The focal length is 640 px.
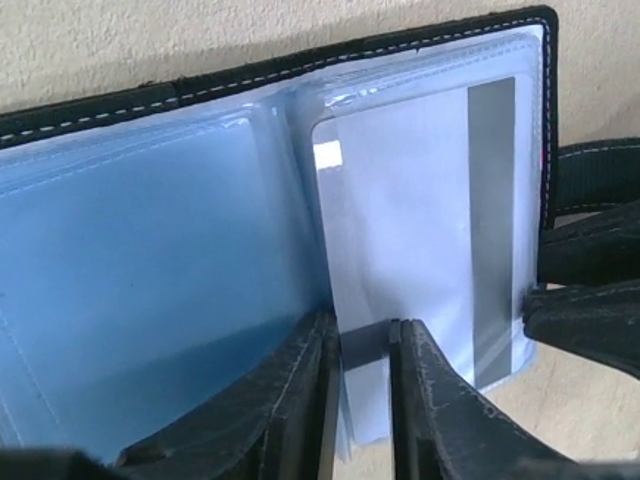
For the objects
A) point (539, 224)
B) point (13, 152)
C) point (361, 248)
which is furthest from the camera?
point (539, 224)

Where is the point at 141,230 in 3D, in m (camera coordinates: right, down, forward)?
(-0.033, -0.002, 0.124)

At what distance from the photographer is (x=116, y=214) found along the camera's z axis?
0.120 metres

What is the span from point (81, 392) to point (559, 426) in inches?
7.14

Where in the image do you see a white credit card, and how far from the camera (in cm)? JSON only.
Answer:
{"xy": [414, 203], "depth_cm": 14.0}

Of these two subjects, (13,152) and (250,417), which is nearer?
(250,417)

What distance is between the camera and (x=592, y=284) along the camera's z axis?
16.5 centimetres

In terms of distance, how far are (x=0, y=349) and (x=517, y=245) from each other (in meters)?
0.113

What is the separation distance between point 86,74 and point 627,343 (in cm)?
13.5

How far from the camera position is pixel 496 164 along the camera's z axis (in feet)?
0.474

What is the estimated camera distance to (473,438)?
0.254 feet

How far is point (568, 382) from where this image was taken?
22.9 centimetres

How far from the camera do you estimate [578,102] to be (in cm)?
17.6

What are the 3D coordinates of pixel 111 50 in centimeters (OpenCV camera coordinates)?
(-3.7, -3.4, 11.9)

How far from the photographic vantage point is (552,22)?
158 millimetres

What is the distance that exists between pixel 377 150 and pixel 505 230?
0.043 m

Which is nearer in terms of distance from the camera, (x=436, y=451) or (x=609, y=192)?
(x=436, y=451)

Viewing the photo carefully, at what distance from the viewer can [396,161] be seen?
0.135 meters
